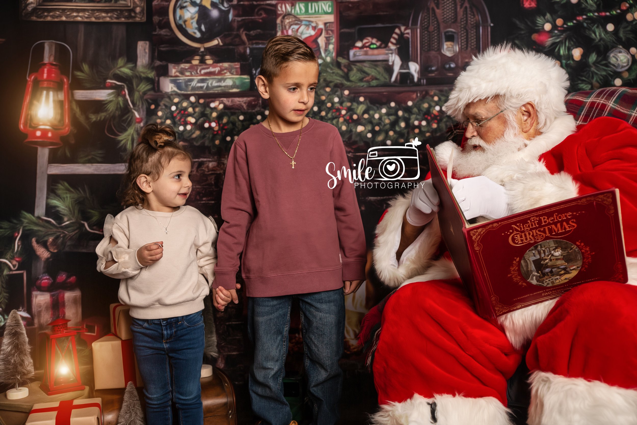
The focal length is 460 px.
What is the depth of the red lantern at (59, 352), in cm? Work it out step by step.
Edge pixels: (57, 319), (62, 393)
Real span ≈ 34.9 cm
Span in the image = √((62 - 57)² + (393 - 319)²) = 74 px
Distance from the camera = focal length × real span / span in the image = 460 × 34.9 / 74 = 216.9 cm
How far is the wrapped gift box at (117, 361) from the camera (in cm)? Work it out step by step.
Edge pixels: (110, 333), (110, 388)
Real span ≈ 25.4 cm
Span in the image = 388 - 333 = 55 px
Distance from the camera = focal length × real span / span in the image = 460 × 25.4 / 55 = 212.4 cm
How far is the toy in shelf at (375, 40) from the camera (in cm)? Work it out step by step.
Edge pixels: (351, 47), (395, 47)
Real span ≈ 24.0 cm
Span in the image = 395 - 351 = 44 px
Distance from the camera = focal length × real span / span in the image = 460 × 24.0 / 44 = 250.9 cm
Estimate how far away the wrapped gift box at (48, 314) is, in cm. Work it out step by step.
Edge pixels: (31, 309), (81, 309)
Real span ≈ 26.6 cm
Span in the image = 81 - 31 = 50 px
Distance from the camera = focal length × real span / span in the image = 460 × 26.6 / 50 = 244.7 cm
